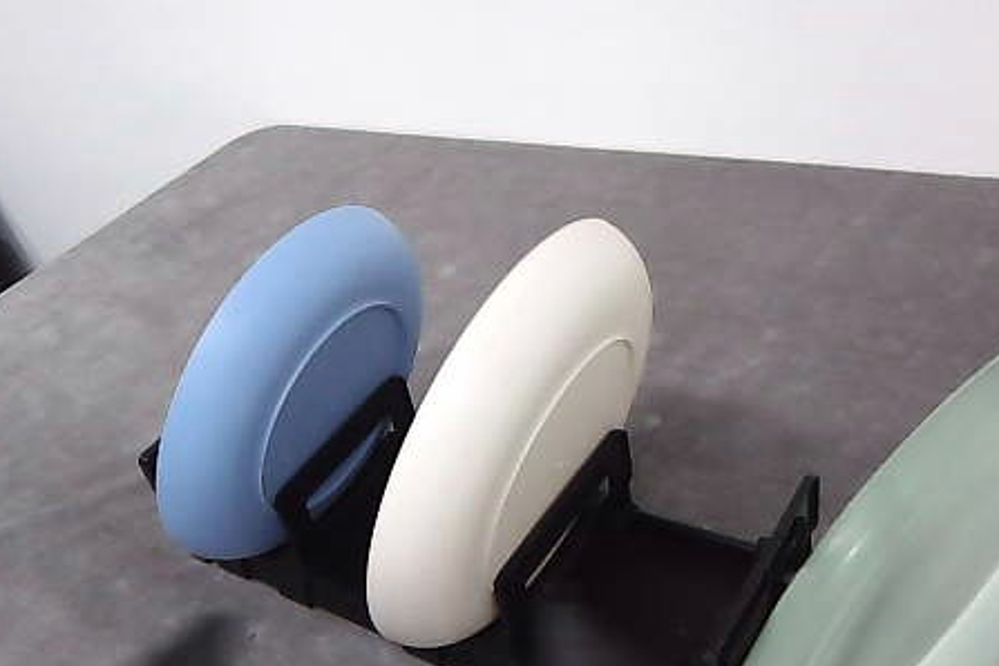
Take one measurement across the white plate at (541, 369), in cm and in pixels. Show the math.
Actual span ~ 18.3 cm
Edge pixels: (377, 627), (631, 243)
Apparent span = sqrt((631 - 377)**2 + (627 - 243)**2) = 460 px
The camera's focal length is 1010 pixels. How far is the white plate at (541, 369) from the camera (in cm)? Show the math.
Distance = focal length * actual span / apparent span = 1010 * 18.3 / 460 = 40.2 cm
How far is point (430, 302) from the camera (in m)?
0.740
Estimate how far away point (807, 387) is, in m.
0.564
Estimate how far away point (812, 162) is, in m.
0.747
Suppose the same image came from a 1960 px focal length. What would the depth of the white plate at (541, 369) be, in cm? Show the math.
Distance = focal length * actual span / apparent span = 1960 * 18.3 / 460 = 78.0 cm
